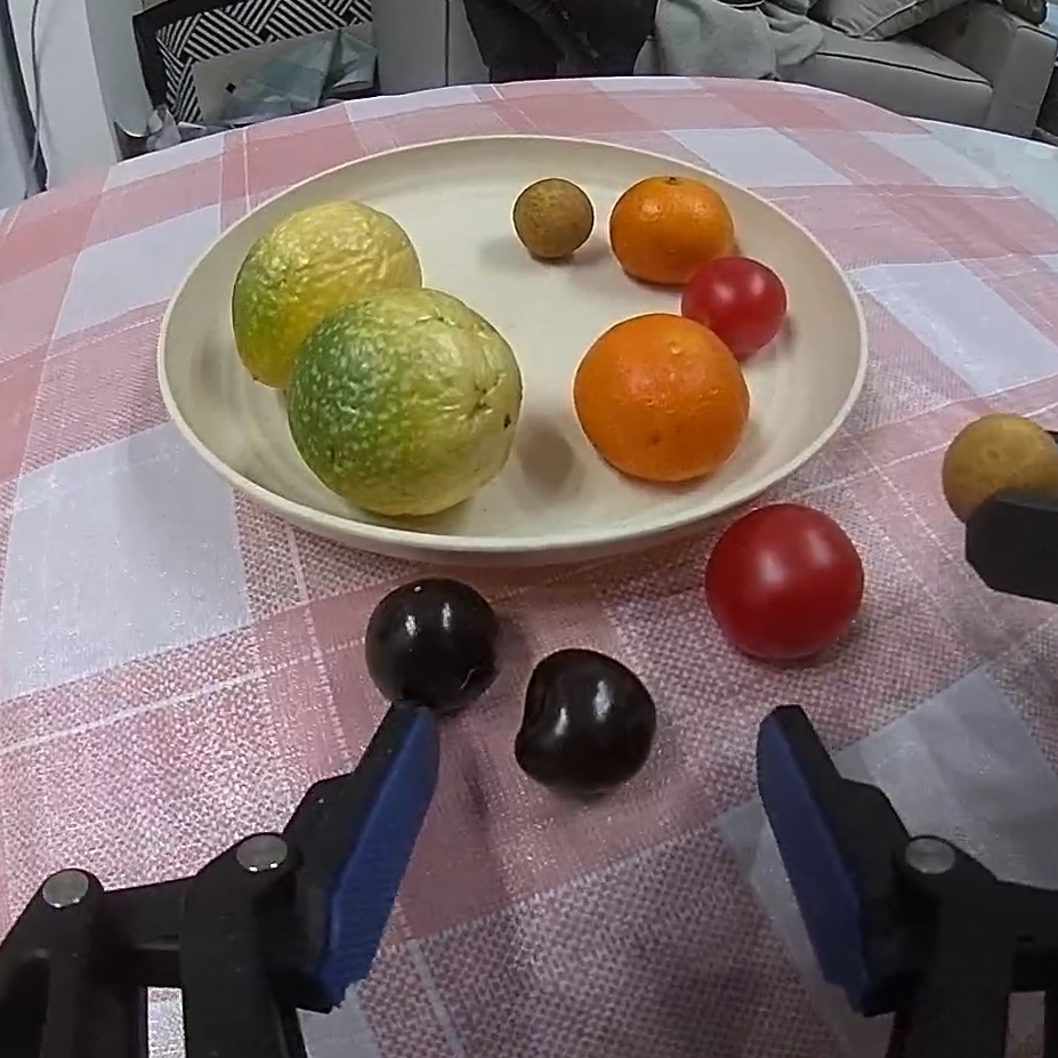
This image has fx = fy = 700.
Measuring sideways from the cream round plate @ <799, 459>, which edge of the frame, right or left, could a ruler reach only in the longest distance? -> Left.
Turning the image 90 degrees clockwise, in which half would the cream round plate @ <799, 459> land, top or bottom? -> Bottom.
